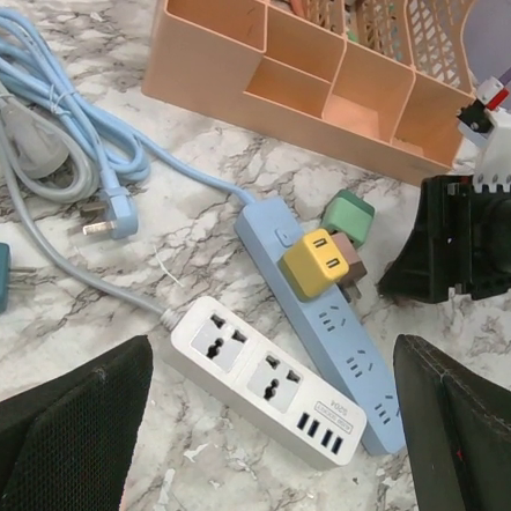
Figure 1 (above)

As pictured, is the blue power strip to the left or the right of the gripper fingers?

right

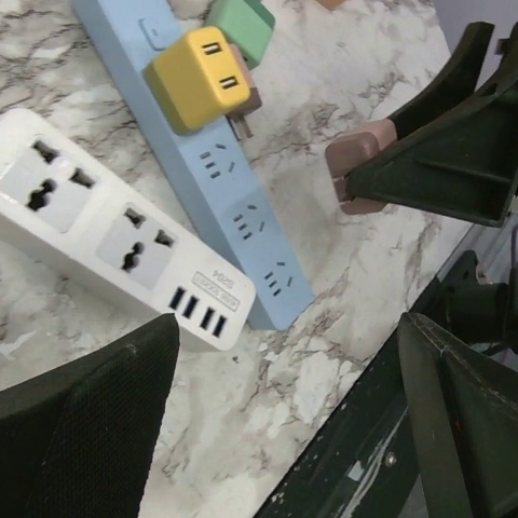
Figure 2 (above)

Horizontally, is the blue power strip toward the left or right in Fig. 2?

left

